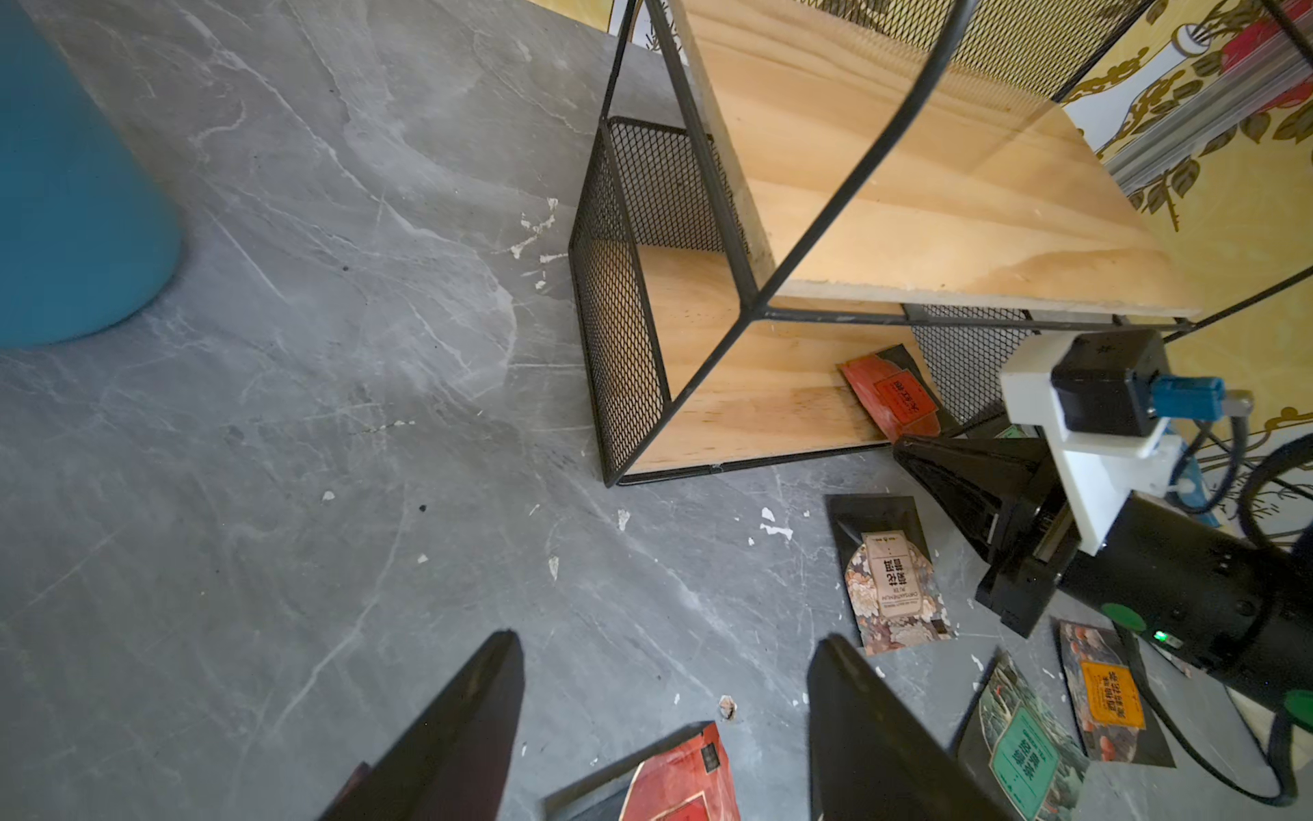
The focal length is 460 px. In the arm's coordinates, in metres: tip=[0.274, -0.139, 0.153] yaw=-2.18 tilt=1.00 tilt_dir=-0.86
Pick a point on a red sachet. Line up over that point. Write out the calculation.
Red sachet: at (681, 778)
Going straight down, the gripper lands at: (545, 657)
Offset right in the picture ≈ 0.068 m
Offset up in the picture ≈ -0.047 m
Picture right, in the arm's axes = (cos(yaw), sin(yaw)) = (cos(-2.18), sin(-2.18)) = (-0.572, -0.820)
Picture up, in the arm's axes = (-sin(yaw), cos(yaw)) = (0.820, -0.572)
Move = offset right * picture right + offset up * picture up = 0.068 * (-0.572, -0.820) + (-0.047) * (0.820, -0.572) = (-0.077, -0.029) m
Target = tip + move = (0.274, -0.139) + (-0.077, -0.029) = (0.197, -0.168) m
Distance to move = sqrt((-0.077)^2 + (-0.029)^2) = 0.082 m
Already lined up (within 0.02 m)? 0.082 >= 0.02, so no
